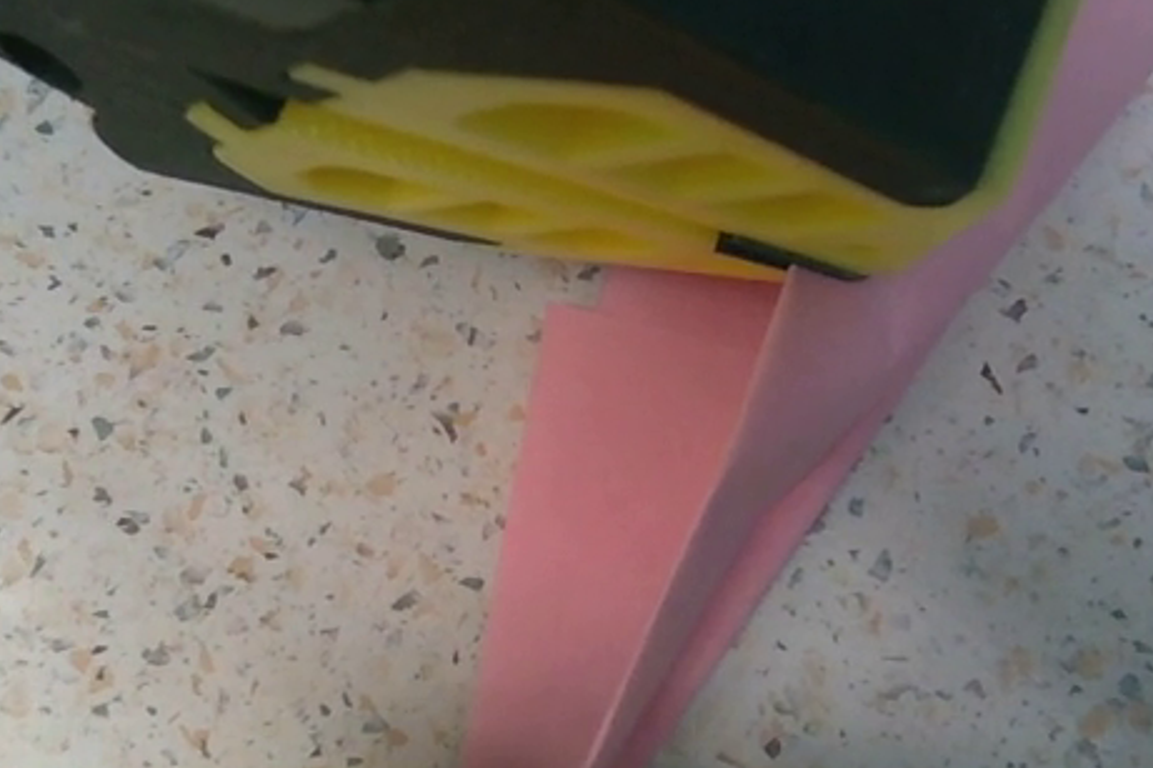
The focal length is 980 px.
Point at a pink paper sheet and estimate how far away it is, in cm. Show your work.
Pixel: (704, 411)
Endpoints: (603, 303), (841, 477)
Size in pixels = sqrt((841 - 603)**2 + (477 - 303)**2) = 295 px
True size ~ 3.6 cm
Depth = focal length * true size / size in pixels = 980 * 3.6 / 295 = 12.0 cm
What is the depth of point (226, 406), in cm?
12.0
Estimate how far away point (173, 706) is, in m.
0.11
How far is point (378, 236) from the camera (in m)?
0.12
